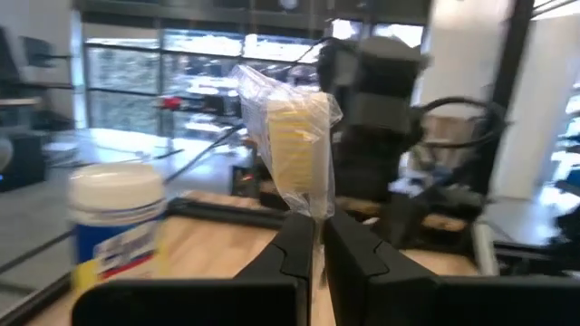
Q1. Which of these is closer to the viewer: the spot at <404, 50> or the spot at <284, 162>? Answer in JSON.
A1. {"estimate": "spot at <284, 162>"}

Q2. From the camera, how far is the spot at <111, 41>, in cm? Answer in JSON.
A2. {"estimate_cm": 441}

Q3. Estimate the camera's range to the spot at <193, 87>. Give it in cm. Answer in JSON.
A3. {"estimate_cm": 435}

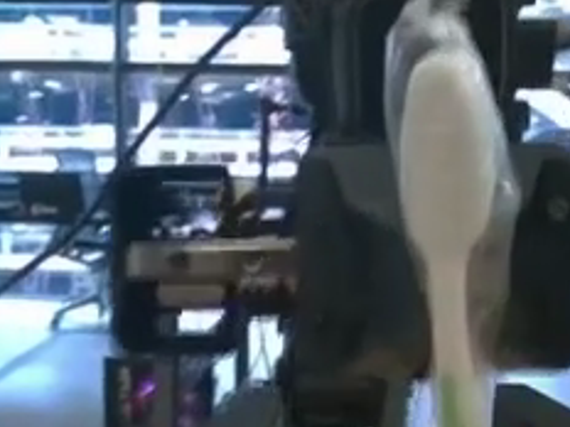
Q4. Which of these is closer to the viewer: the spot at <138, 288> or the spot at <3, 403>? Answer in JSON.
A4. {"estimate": "spot at <138, 288>"}

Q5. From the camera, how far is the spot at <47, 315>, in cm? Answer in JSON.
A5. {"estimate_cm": 475}

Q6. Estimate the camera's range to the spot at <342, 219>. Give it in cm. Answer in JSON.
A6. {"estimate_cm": 20}

